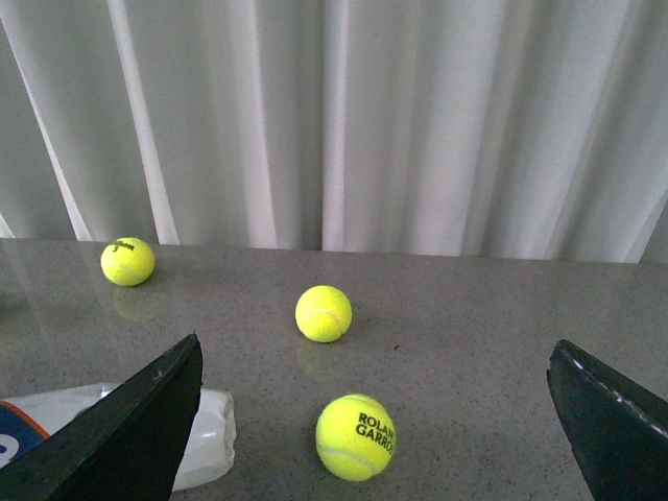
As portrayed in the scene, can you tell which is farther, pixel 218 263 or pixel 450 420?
pixel 218 263

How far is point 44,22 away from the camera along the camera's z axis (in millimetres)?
550

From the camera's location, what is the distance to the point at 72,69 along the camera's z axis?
23.22 inches

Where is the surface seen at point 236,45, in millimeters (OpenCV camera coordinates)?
(-132, -283, 556)

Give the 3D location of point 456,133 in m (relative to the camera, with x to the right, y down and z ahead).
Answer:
(0.178, -0.178, 0.602)

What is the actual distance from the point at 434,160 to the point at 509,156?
0.427ft

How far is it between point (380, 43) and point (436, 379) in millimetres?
436

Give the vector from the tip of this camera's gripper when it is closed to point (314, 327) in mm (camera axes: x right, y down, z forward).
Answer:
(-31, 61, 385)

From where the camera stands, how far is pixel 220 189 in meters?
0.71

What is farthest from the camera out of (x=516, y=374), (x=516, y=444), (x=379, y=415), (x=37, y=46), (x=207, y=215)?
(x=207, y=215)

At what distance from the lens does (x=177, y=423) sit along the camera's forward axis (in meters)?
0.09

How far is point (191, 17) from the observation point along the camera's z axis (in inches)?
21.90

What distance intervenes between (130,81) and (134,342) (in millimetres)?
354

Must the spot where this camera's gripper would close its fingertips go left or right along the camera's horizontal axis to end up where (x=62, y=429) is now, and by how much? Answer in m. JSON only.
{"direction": "left", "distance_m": 0.052}

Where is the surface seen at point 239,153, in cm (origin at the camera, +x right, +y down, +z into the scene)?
(-15.0, -16.1, 65.8)

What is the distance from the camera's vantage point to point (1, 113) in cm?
63.4

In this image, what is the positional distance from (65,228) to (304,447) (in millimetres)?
623

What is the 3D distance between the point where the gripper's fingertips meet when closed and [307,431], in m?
0.34

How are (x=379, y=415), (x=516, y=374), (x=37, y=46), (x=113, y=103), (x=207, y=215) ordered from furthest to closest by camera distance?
1. (x=207, y=215)
2. (x=113, y=103)
3. (x=37, y=46)
4. (x=516, y=374)
5. (x=379, y=415)

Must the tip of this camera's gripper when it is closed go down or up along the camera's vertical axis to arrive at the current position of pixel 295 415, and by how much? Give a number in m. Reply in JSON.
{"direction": "down", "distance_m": 0.139}

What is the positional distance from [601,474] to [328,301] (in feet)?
1.35

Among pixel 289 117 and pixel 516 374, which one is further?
pixel 289 117

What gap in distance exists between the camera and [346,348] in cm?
51.0

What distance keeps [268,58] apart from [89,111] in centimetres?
29.8

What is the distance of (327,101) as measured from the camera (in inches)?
23.45

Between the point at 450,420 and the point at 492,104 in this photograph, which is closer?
the point at 450,420

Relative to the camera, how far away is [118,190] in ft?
2.33
